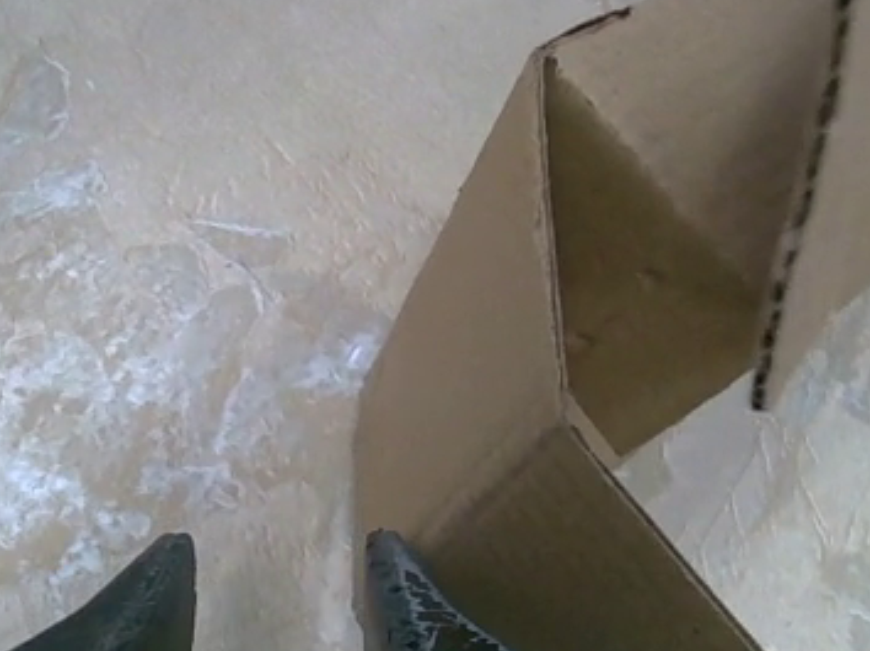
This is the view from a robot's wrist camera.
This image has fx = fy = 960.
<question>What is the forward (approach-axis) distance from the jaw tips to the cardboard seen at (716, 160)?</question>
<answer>1.0 inches</answer>
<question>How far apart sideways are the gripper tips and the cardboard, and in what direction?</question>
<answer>Right by 2.3 inches</answer>
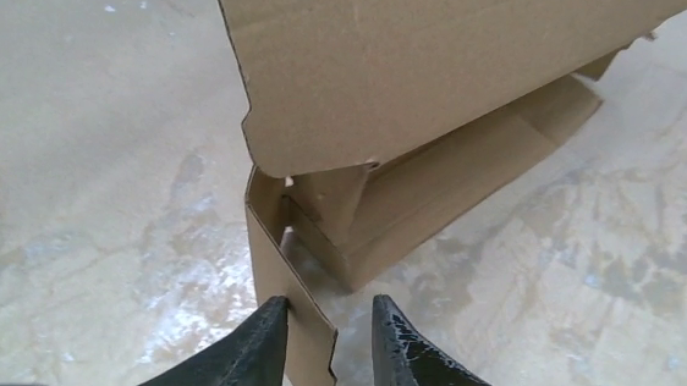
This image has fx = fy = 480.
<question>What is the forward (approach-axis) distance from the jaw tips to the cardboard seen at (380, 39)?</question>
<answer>1.7 inches</answer>
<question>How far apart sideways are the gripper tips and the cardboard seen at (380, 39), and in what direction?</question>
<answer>Right by 0.6 inches</answer>
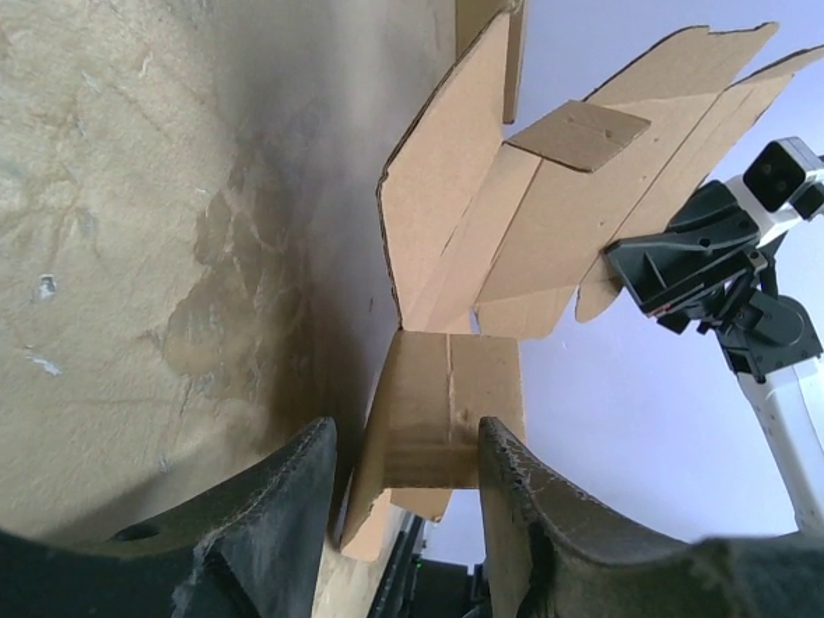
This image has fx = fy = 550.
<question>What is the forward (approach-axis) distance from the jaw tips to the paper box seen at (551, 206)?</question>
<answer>7.0 inches</answer>
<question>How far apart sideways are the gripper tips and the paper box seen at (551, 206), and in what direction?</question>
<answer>Right by 2.9 inches</answer>
